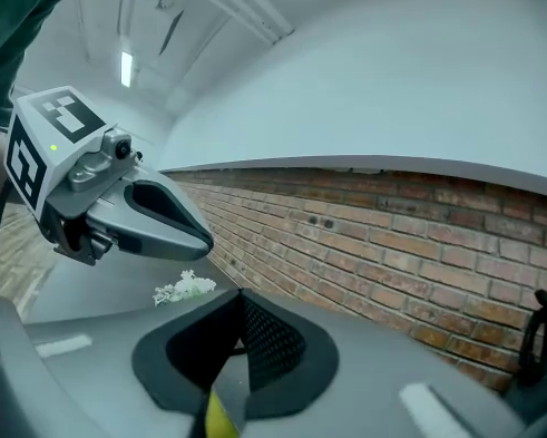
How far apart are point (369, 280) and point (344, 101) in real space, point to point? 668 millimeters
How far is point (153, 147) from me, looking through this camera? 3284 millimeters
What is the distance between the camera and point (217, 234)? 1135 millimeters
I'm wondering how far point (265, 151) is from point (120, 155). 783 millimeters
